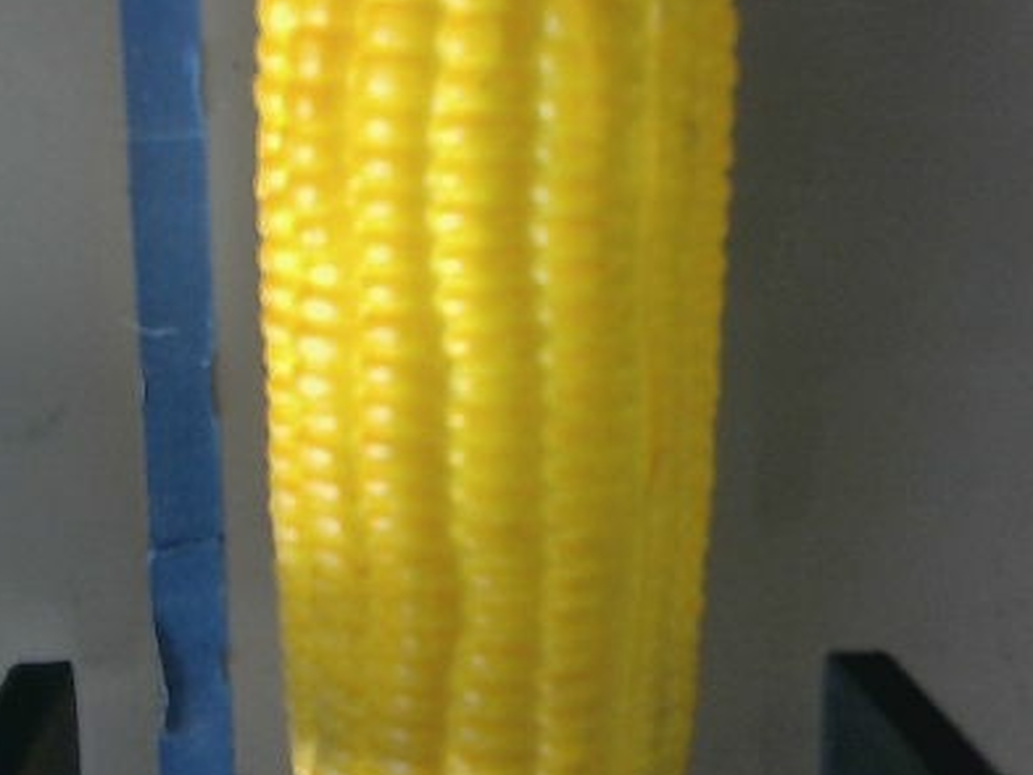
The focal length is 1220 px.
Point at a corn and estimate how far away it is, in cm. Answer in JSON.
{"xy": [499, 43], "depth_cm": 11.3}
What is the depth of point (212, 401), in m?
0.16
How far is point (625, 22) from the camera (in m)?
0.11
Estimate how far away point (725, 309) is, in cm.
16.5
